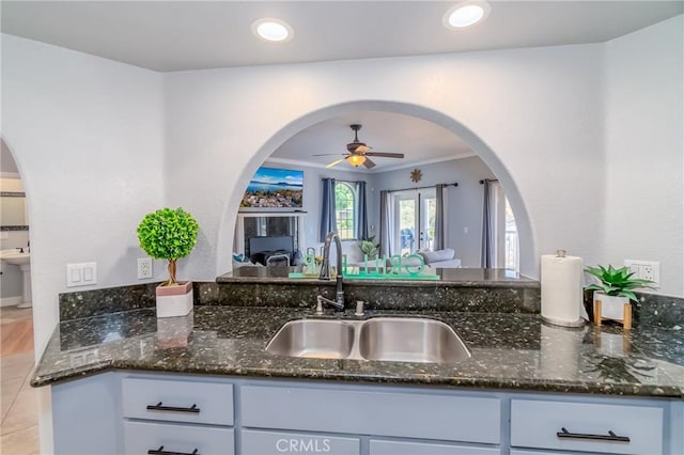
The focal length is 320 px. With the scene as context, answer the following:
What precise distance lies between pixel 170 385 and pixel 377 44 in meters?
1.66

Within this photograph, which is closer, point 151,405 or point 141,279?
point 151,405

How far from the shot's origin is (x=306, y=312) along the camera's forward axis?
1.68 m

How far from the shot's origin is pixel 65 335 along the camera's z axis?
53.6 inches

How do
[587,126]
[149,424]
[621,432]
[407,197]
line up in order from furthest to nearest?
[407,197], [587,126], [149,424], [621,432]

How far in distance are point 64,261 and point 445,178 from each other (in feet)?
19.9

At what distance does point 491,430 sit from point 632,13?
1.70m

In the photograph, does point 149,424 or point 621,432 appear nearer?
point 621,432

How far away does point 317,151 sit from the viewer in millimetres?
5617

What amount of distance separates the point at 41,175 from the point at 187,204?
0.62 metres

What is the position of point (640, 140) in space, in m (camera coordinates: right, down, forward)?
(1.35, -0.39, 1.46)

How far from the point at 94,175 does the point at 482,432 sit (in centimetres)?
200

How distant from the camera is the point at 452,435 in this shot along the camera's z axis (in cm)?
102

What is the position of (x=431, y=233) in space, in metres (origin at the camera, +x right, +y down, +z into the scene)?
(1.90, 0.13, 6.89)

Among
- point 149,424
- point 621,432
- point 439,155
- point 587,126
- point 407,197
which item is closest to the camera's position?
point 621,432

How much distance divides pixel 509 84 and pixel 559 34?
0.27m

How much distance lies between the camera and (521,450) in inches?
39.5

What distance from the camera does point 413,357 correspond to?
60.7 inches

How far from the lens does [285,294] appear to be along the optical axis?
1.76 meters

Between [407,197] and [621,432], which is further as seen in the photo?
[407,197]

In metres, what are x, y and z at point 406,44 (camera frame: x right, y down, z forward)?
(0.31, -0.87, 1.53)

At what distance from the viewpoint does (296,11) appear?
128 centimetres

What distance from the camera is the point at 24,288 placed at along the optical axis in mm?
4969
